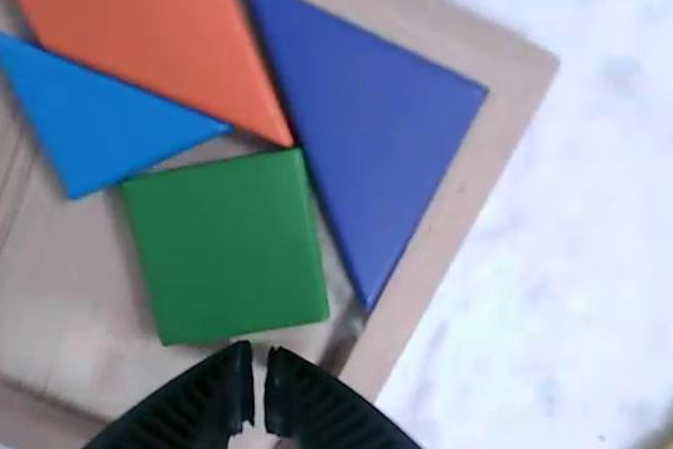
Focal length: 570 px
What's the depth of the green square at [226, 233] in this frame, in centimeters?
about 10.7 cm

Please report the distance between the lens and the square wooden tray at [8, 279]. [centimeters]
about 11.9 cm

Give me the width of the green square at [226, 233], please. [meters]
about 0.034 m

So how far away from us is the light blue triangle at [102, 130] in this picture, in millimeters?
about 103 mm

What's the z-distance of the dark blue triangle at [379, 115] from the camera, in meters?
about 0.101 m

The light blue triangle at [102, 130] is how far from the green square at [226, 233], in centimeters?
about 2.9 cm

